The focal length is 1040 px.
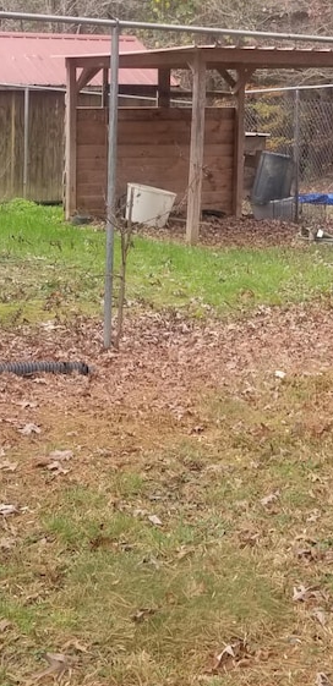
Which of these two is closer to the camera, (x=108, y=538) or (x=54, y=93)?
(x=108, y=538)

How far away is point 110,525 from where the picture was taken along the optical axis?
4.51 m

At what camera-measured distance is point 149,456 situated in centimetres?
529

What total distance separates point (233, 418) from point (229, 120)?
31.6 feet

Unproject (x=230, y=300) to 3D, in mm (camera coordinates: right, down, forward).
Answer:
(566, -383, 9133)

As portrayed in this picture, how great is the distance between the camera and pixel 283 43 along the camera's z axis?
620 inches

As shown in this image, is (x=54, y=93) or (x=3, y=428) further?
(x=54, y=93)

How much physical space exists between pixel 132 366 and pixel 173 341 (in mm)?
788

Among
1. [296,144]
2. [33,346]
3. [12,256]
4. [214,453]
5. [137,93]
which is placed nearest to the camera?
[214,453]

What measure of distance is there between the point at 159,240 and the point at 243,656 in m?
9.13

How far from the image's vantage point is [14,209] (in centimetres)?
1442

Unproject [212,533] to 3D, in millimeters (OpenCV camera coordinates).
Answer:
(195, 794, 4483)

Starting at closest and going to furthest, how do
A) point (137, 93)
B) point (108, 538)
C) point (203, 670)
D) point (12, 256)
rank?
1. point (203, 670)
2. point (108, 538)
3. point (12, 256)
4. point (137, 93)

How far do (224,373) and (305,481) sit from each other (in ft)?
5.97

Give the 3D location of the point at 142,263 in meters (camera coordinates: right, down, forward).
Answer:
(-0.25, -0.83, 10.72)

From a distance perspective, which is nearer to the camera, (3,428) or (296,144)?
(3,428)

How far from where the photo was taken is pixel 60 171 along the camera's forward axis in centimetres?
1640

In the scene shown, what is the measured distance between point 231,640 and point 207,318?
484cm

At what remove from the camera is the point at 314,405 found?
6157 millimetres

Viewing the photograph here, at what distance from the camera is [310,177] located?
18456 millimetres

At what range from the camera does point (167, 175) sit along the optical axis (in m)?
14.8

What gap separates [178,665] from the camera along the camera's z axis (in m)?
3.54

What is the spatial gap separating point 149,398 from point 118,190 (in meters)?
8.95
